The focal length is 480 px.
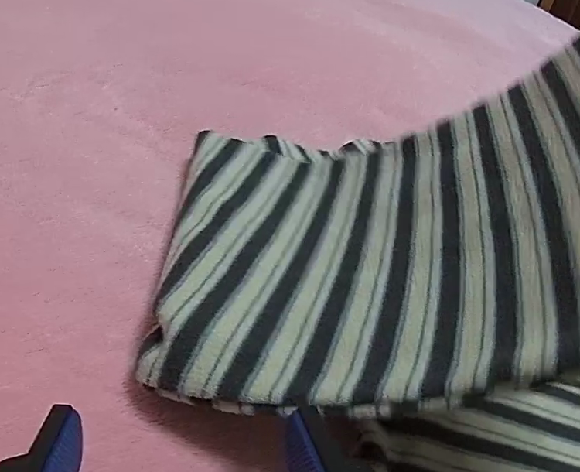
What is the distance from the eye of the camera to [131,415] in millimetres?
132

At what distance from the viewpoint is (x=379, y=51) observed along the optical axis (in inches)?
16.08

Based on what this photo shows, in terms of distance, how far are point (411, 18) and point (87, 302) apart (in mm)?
535

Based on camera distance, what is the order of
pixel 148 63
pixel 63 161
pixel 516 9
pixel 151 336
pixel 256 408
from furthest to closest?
1. pixel 516 9
2. pixel 148 63
3. pixel 63 161
4. pixel 151 336
5. pixel 256 408

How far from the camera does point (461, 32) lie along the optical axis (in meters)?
0.573

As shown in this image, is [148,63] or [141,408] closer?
[141,408]

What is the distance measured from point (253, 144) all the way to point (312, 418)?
6.42 inches

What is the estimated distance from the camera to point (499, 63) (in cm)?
52.1

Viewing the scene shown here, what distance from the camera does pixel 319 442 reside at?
0.096 m

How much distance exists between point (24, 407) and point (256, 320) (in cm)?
7.8

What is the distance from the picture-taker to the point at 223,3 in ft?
1.337

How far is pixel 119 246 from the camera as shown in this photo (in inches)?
6.98

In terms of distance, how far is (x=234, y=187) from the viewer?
0.202 m

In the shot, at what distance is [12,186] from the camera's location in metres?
0.185

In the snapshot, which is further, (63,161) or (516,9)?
(516,9)

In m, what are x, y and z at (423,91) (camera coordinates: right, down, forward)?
(0.112, -0.117, 0.366)

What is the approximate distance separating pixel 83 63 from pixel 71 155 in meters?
0.105

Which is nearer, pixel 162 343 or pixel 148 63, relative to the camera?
pixel 162 343

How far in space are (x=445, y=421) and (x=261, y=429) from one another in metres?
0.069

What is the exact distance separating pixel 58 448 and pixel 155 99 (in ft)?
0.717

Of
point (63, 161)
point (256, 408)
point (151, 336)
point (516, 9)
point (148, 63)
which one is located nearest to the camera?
point (256, 408)

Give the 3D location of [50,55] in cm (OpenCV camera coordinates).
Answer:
(-15.3, -12.8, 27.7)

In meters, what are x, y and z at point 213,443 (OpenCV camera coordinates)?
(-0.021, 0.063, 0.133)
